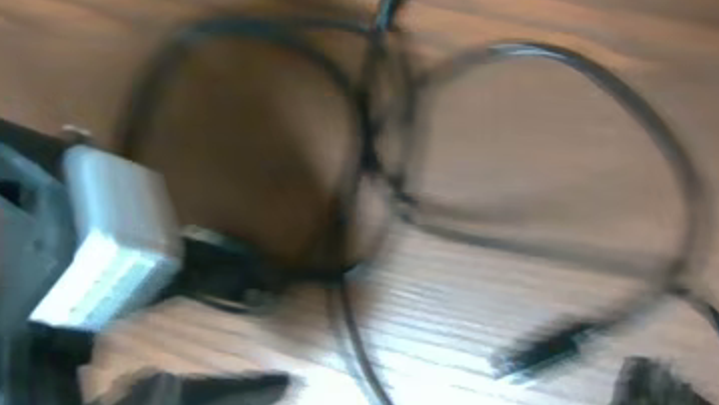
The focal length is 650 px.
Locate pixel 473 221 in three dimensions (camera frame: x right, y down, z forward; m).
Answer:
(0.055, 0.009, 0.309)

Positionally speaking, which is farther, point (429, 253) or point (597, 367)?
point (429, 253)

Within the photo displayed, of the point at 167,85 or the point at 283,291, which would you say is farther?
the point at 167,85

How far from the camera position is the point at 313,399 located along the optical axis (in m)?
0.330

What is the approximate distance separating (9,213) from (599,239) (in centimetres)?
23.4

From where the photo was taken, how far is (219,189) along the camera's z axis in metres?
0.351

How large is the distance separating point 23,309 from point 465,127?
20.2 centimetres

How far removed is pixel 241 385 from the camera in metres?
0.258

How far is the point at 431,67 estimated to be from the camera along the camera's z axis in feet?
1.042

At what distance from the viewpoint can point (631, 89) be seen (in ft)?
0.947

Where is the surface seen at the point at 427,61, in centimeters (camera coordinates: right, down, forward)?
(3.4, -6.9, 31.9)

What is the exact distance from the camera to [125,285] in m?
0.202

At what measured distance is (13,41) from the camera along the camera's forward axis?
0.399 meters

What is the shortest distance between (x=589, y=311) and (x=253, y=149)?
186 mm

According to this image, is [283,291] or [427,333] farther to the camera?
[283,291]

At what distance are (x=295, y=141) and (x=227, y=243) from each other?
65 millimetres

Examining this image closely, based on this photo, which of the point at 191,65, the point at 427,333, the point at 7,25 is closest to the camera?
the point at 427,333

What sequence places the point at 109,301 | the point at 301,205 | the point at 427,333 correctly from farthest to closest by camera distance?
the point at 301,205
the point at 427,333
the point at 109,301

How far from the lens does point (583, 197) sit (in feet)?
0.963

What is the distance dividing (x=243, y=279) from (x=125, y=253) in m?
0.134

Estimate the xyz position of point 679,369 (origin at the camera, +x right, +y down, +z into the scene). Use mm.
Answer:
(140, 73, 278)

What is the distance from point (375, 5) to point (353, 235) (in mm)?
117

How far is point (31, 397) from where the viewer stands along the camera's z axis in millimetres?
209
